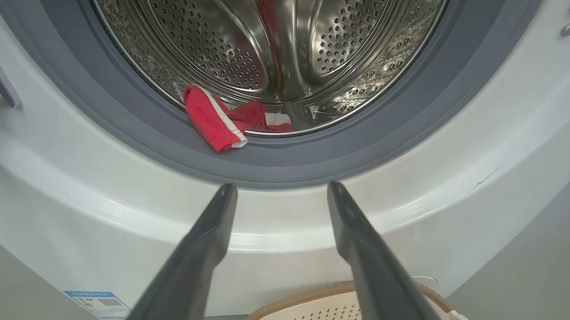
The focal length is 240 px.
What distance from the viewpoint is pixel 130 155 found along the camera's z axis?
0.201m

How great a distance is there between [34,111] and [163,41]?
36.0 centimetres

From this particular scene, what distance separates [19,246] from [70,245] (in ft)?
0.176

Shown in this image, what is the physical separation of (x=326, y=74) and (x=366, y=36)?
104 millimetres

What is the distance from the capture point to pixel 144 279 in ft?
0.924

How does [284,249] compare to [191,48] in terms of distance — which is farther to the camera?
[191,48]

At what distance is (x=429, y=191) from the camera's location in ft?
0.844

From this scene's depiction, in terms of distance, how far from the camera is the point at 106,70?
18.6 cm

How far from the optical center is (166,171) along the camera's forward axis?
215 mm

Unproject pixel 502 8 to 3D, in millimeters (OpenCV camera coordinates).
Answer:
(139, -98, 152)

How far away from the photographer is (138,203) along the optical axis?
0.232 m

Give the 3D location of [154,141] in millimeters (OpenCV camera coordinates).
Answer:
(-106, -15, 196)

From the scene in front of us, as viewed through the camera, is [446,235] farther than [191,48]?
No

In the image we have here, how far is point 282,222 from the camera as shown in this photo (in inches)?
10.66

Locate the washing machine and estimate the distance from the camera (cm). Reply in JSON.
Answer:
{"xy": [461, 151], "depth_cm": 23.2}

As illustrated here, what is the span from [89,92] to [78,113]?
2.3cm

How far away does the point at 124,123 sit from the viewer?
0.600 ft
